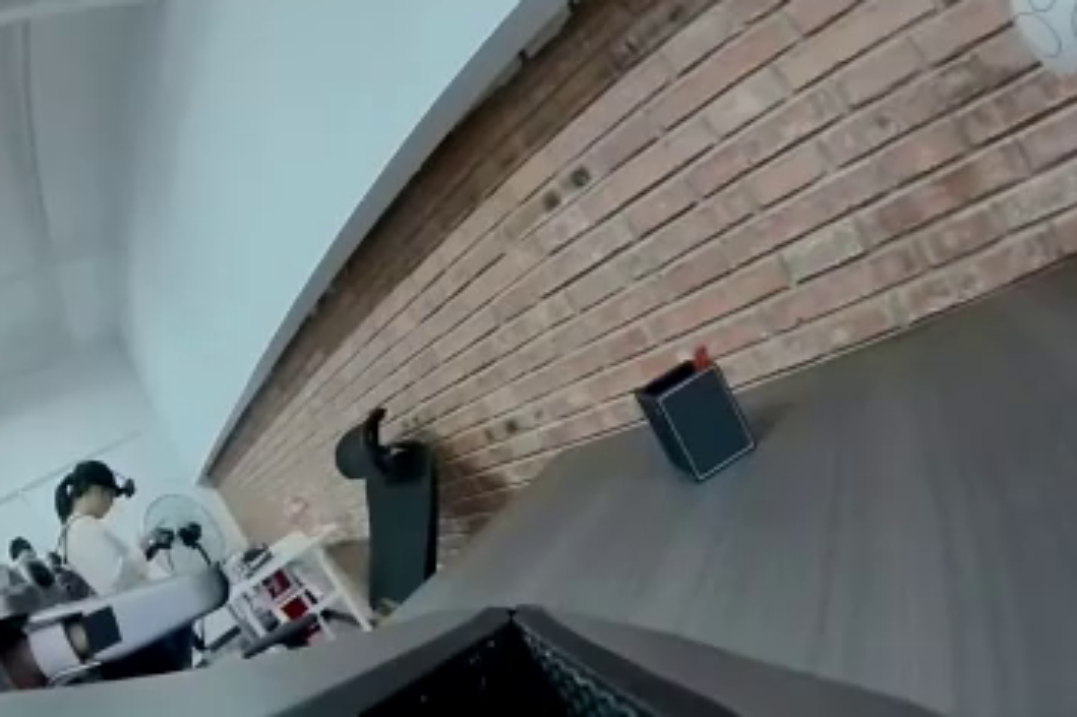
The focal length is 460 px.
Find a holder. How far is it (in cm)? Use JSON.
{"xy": [697, 425], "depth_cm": 50.7}
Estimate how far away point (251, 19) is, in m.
0.865
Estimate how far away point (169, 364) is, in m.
2.449
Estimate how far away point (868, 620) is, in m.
0.225
